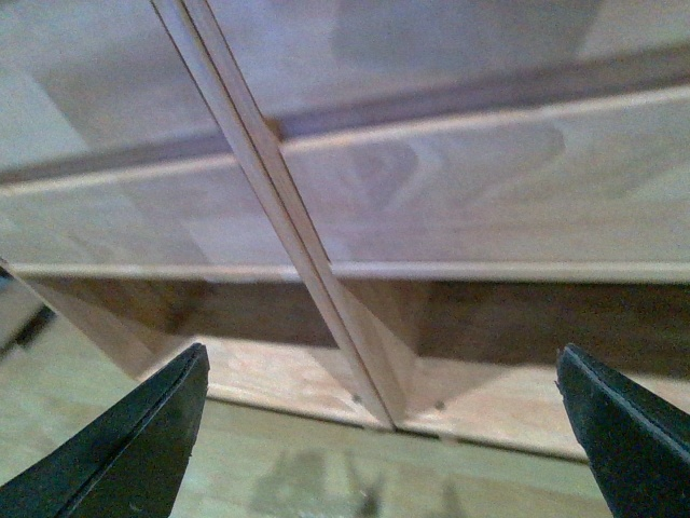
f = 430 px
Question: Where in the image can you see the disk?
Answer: Not in this picture.

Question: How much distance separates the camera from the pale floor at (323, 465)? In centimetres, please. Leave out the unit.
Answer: 70.1

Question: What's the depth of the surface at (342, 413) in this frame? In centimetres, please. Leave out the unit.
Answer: 71.1

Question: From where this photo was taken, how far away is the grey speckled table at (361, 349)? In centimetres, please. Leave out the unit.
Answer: Not found.

